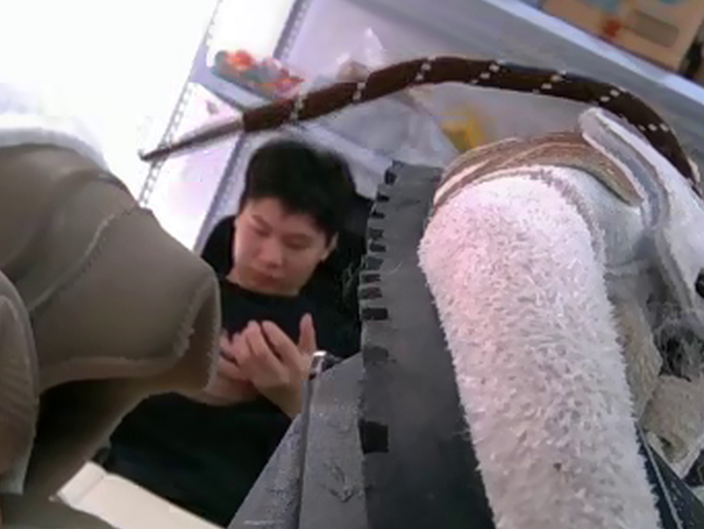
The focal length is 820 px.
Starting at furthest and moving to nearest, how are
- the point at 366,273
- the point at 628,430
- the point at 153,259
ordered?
the point at 153,259 → the point at 366,273 → the point at 628,430

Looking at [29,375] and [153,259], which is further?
[153,259]

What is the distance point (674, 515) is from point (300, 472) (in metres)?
0.03

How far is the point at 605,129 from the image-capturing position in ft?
0.34

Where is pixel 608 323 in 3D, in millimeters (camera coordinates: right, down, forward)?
(21, 5, 66)

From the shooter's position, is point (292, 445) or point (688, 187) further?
point (688, 187)

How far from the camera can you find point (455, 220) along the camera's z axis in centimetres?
7.3

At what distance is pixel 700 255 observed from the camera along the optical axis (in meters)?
0.11

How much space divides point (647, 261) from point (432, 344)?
1.58 inches

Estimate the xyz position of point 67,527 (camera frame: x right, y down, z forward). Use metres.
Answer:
(-0.070, 0.065, 0.197)

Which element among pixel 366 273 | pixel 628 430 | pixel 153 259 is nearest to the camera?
pixel 628 430

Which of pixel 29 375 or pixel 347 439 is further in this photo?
pixel 29 375

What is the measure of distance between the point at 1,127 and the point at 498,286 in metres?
0.16

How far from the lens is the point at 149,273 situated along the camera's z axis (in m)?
0.18

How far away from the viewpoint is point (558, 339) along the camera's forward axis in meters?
0.06

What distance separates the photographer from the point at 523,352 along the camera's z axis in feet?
0.20

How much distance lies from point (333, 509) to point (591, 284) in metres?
0.03

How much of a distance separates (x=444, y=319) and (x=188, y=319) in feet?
0.41

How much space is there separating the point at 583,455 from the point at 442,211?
29mm

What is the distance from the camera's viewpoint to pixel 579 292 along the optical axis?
65 millimetres

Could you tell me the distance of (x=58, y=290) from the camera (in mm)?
176

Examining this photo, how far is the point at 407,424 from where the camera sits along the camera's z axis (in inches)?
2.63

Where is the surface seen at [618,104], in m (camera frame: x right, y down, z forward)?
(0.043, -0.026, 0.132)
